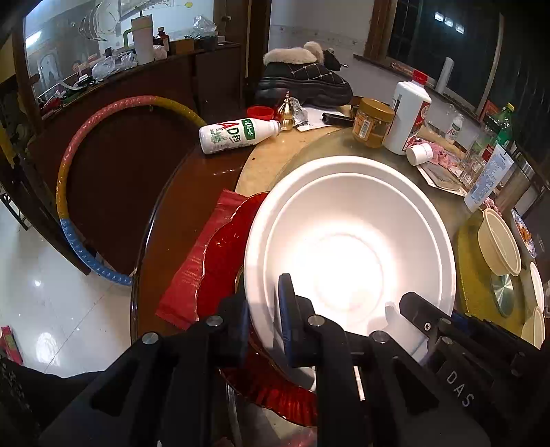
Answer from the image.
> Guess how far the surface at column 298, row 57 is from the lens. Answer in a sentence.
The estimated depth of the surface at column 298, row 57 from the camera is 369 mm.
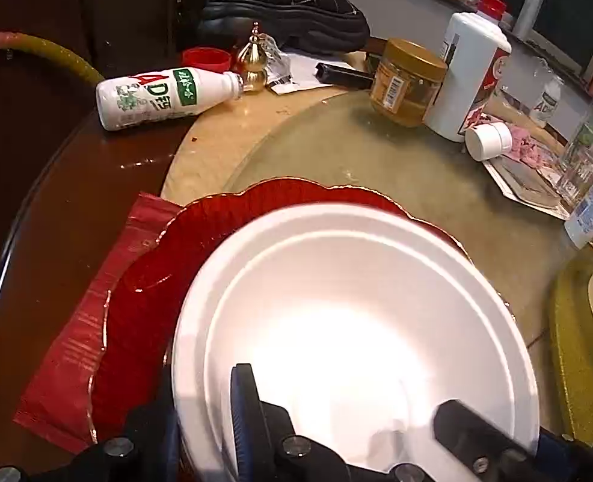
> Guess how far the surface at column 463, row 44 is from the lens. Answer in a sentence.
The estimated depth of the surface at column 463, row 44 from the camera is 339 mm.
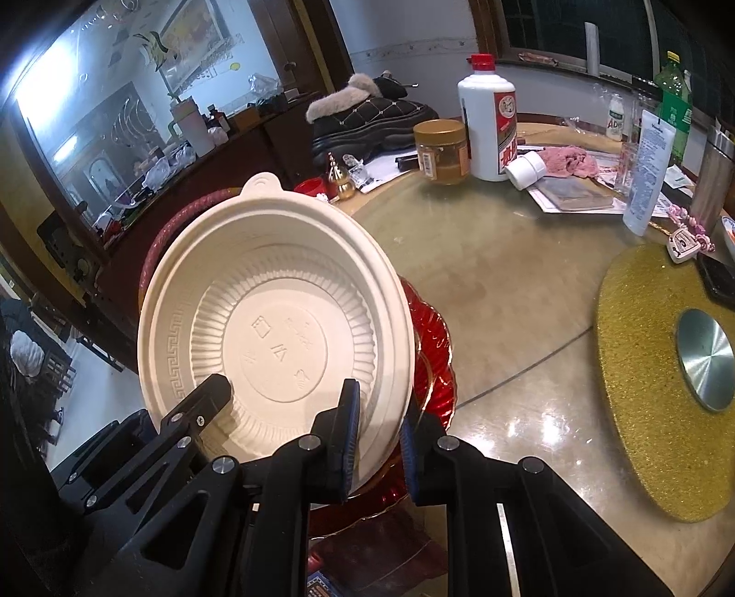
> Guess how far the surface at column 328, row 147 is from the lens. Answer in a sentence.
The estimated depth of the surface at column 328, row 147 from the camera is 451 mm.
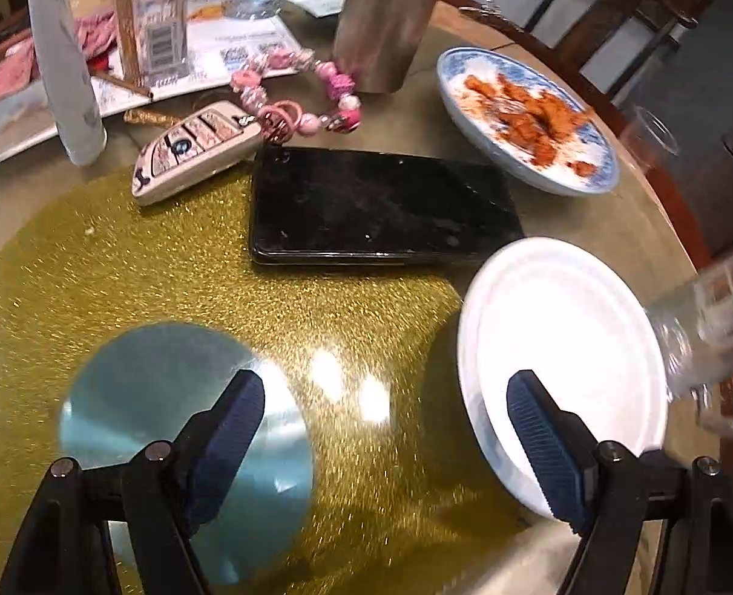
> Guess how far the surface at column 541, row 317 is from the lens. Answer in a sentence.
The estimated depth of the surface at column 541, row 317 from the camera is 177 mm.
